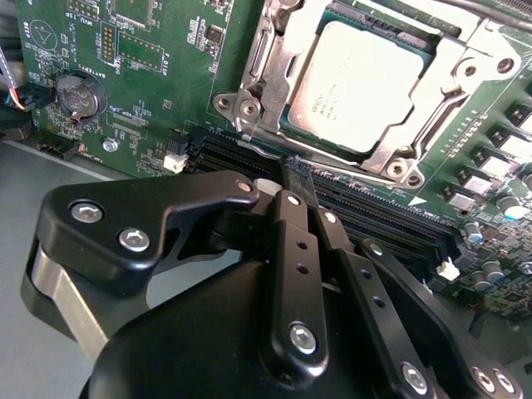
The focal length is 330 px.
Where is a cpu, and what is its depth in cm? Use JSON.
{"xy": [362, 83], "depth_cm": 12.3}
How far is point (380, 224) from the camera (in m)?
0.17
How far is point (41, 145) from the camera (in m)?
0.17
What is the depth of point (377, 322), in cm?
7.6
